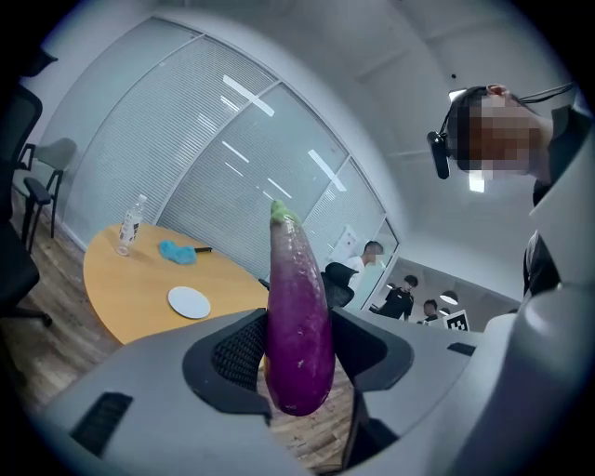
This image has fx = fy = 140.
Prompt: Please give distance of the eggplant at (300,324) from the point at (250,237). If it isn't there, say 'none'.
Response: roughly 1.2 m

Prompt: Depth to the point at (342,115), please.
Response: roughly 1.4 m

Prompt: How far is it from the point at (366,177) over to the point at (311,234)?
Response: roughly 1.1 m

